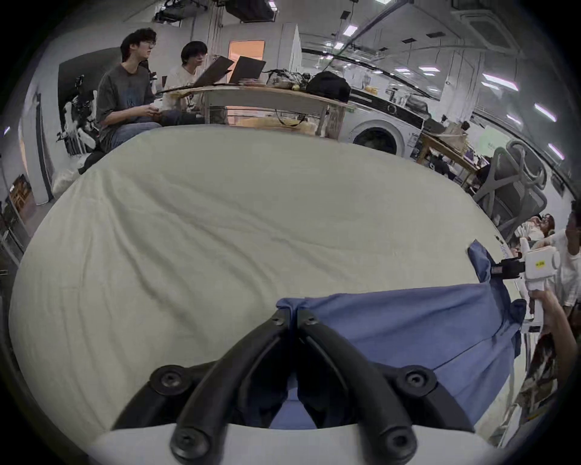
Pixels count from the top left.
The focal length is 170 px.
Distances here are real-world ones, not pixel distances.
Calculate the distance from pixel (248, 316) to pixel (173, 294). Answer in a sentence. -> Measured in 3D, the distance from pixel (248, 316) to pixel (173, 294) is 8.6 centimetres.
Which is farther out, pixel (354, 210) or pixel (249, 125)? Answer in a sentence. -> Out of pixel (354, 210) and pixel (249, 125), the one further from the camera is pixel (249, 125).
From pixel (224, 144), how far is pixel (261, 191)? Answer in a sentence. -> Measured in 3D, the distance from pixel (224, 144) to pixel (261, 191) is 28.6 centimetres.
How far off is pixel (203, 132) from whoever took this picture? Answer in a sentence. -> The range from the camera to pixel (203, 132) is 54.1 centimetres.
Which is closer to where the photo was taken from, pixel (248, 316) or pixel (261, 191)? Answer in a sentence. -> Looking at pixel (248, 316) and pixel (261, 191), what sits nearer the lens is pixel (248, 316).
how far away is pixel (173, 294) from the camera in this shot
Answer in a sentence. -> As far as I can tell, pixel (173, 294) is 15.1 centimetres from the camera.
